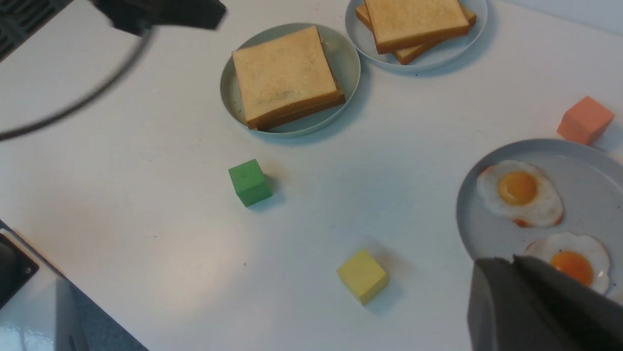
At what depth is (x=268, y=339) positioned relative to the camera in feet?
1.492

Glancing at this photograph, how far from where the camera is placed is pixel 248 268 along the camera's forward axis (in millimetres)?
498

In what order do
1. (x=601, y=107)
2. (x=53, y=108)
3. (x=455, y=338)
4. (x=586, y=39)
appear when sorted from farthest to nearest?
1. (x=53, y=108)
2. (x=586, y=39)
3. (x=601, y=107)
4. (x=455, y=338)

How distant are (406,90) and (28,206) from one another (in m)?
0.508

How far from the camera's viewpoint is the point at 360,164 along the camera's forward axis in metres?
0.535

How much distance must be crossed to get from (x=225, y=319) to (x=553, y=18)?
0.549m

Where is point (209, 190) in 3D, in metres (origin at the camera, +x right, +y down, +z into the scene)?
(-0.124, 0.019, 0.559)

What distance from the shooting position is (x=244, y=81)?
1.914 feet

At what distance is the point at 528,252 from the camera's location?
438 millimetres

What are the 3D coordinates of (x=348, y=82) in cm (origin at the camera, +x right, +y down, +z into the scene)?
(4.9, -12.1, 59.7)

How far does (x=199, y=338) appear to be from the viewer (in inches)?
18.49

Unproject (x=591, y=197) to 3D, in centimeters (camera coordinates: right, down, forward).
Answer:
(28.5, 2.2, 45.9)

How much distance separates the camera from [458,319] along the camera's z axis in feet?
1.406

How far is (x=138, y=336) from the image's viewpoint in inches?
19.06

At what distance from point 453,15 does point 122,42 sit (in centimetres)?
50.1

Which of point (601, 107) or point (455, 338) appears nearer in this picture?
point (455, 338)

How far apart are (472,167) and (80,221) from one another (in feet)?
1.541

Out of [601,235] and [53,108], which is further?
[53,108]

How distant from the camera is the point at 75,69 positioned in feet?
2.368

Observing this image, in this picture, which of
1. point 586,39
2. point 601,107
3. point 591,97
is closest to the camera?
point 601,107

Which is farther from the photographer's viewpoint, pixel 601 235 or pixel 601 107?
pixel 601 107

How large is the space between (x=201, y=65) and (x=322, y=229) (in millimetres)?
327
